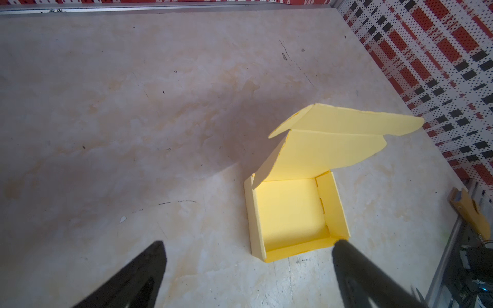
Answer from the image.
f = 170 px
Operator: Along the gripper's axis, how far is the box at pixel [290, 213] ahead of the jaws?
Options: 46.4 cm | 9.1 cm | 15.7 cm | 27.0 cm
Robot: 15.7 cm
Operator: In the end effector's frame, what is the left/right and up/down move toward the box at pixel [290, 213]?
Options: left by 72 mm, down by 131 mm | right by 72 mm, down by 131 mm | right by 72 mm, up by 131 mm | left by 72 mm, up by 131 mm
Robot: right by 72 mm, down by 131 mm
